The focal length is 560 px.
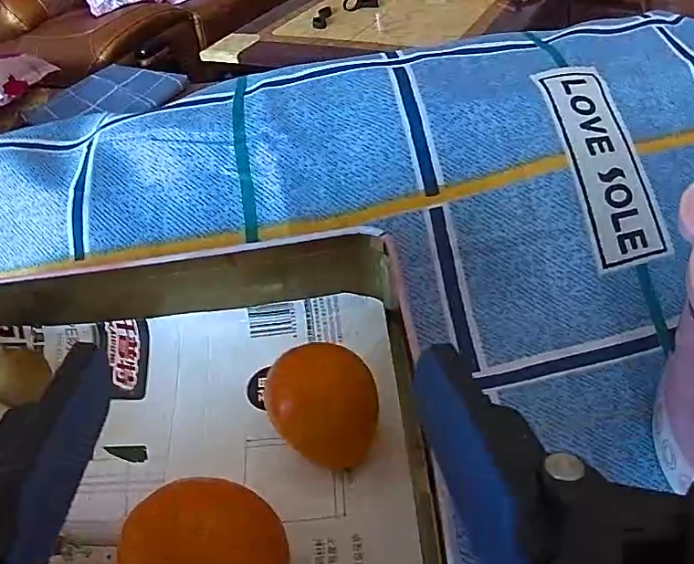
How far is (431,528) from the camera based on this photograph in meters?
0.16

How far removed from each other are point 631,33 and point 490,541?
27.3 cm

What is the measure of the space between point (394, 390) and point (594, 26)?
21.6 cm

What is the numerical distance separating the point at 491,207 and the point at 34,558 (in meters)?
0.20

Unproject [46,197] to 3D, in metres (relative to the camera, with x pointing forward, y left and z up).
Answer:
(0.233, 0.140, 0.037)

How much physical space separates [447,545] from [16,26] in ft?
7.74

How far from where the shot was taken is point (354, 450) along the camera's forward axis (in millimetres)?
170

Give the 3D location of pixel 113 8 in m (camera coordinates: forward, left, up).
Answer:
(1.732, 0.832, 0.987)

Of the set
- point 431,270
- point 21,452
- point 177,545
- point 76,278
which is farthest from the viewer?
point 431,270

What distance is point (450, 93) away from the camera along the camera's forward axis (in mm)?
234

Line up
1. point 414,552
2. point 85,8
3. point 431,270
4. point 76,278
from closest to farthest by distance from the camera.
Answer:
point 414,552 < point 76,278 < point 431,270 < point 85,8

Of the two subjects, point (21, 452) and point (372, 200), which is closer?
point (21, 452)

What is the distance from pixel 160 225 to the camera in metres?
0.23

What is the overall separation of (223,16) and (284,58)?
0.91 meters

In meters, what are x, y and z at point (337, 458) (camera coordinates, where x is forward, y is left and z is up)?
(0.170, 0.002, -0.055)

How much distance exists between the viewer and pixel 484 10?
132.6 centimetres

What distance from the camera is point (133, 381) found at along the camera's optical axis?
20.6 centimetres

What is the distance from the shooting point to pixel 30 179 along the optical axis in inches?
9.39

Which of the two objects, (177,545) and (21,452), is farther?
(177,545)

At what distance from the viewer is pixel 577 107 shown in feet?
0.74

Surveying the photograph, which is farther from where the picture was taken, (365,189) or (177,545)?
(365,189)

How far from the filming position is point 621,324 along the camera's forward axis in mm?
200

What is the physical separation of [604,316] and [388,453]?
0.321ft
